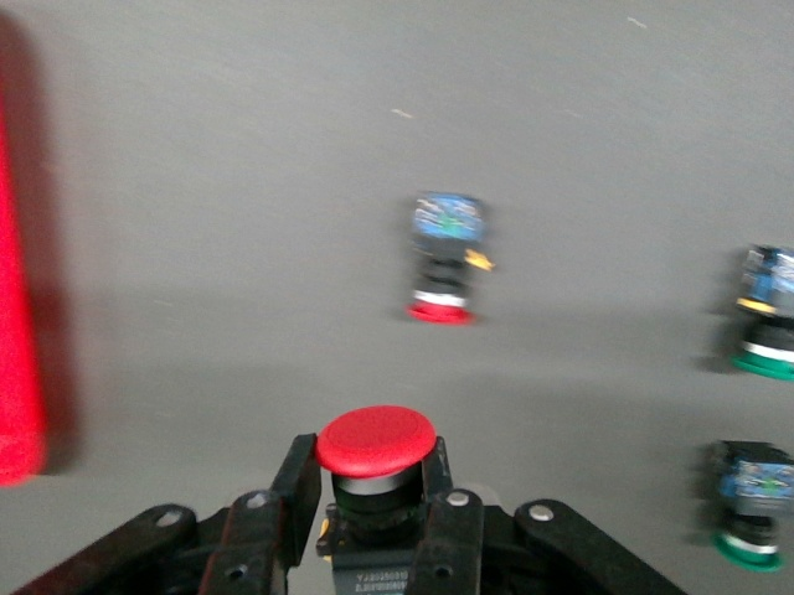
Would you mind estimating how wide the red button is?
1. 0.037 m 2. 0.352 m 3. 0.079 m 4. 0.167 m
1
